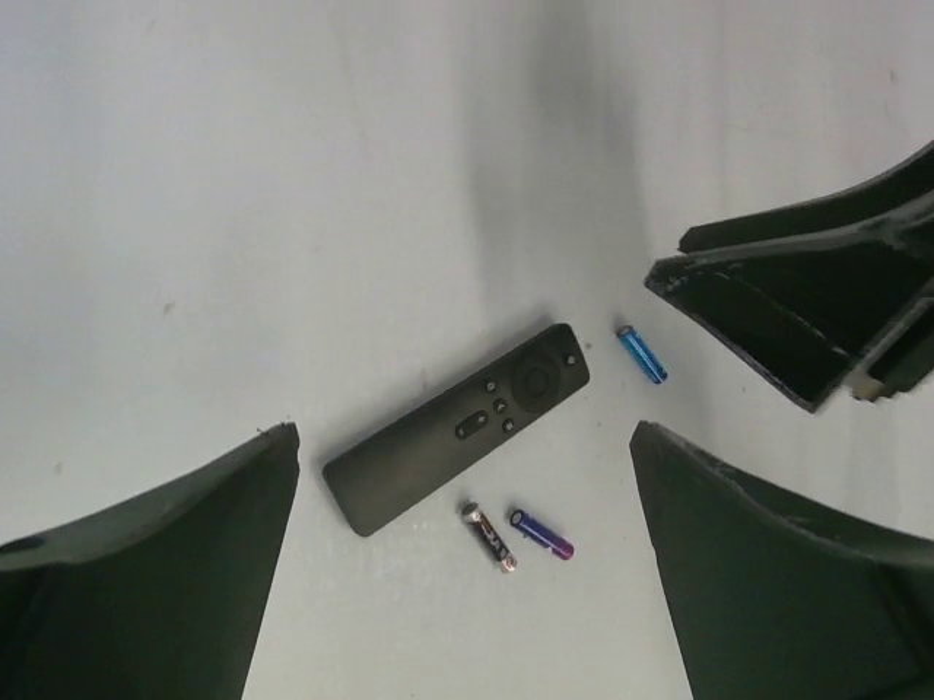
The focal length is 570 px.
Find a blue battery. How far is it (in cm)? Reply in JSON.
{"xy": [631, 339], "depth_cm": 33.5}
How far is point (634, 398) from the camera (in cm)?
34.7
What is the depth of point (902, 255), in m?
0.180
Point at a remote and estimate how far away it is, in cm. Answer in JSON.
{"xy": [400, 465], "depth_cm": 26.2}
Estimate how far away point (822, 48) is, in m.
0.434
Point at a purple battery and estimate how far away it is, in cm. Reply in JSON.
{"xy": [520, 518], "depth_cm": 30.1}
